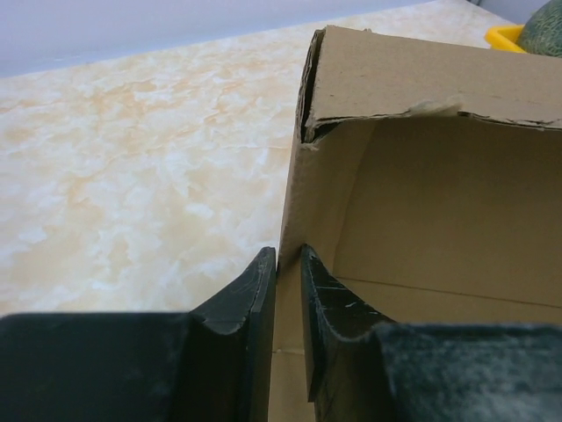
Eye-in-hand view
- Tool tip moves 30 in along its heading. Still short of the yellow tray located at x=500, y=37 afterwards? Return JSON.
- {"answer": false}
- Please say whether the yellow tray located at x=500, y=37 lies to the right of the robot's hand. Return JSON.
- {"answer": true}
